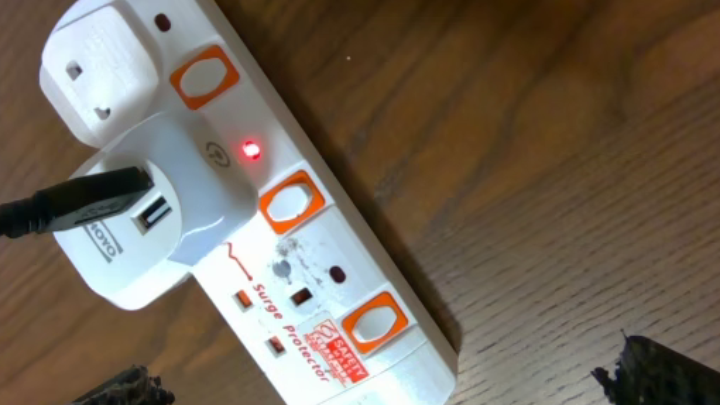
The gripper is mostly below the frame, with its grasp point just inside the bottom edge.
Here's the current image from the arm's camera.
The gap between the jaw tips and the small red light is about 10.2 cm.
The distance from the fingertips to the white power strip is 7.8 cm.
